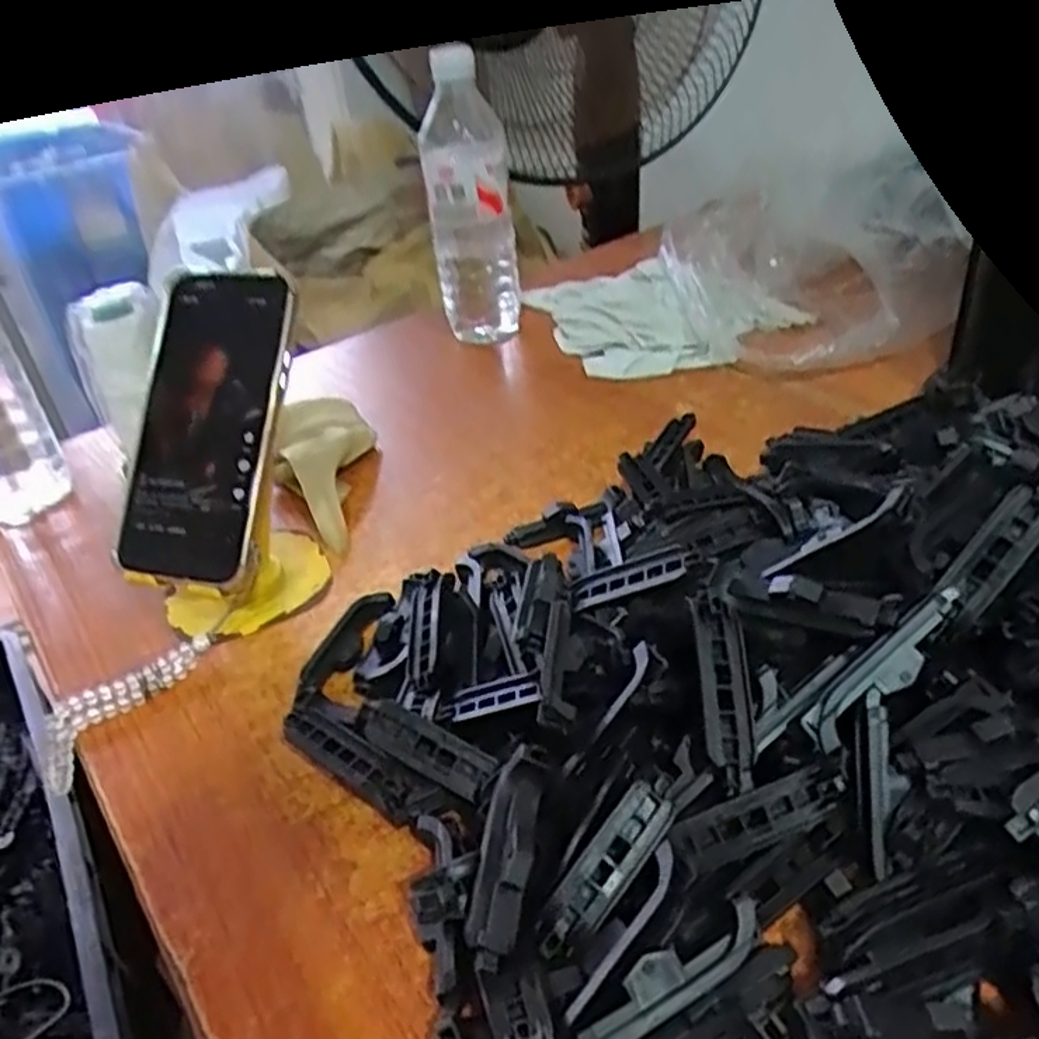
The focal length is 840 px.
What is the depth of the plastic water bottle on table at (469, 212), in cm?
70.4
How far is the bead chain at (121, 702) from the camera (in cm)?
42.0
